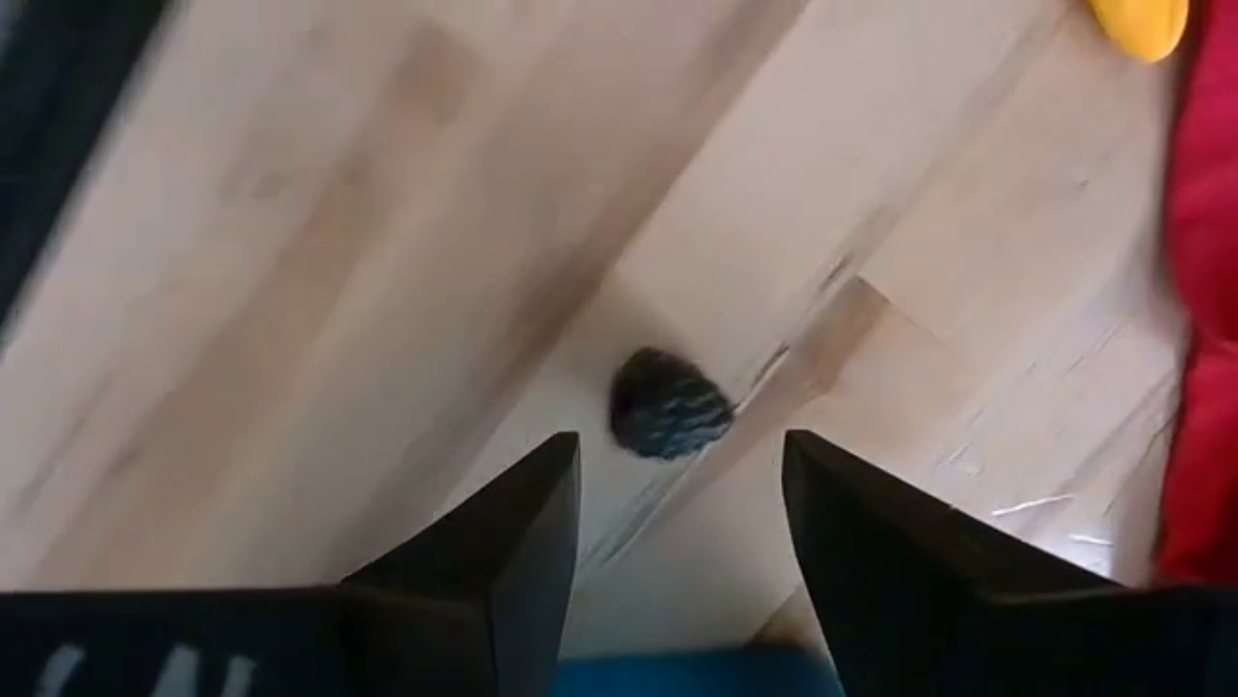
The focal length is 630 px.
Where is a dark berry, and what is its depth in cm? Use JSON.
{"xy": [672, 405], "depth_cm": 12.5}
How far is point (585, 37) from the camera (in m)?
0.12
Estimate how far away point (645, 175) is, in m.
0.13
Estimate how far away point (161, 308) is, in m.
0.13
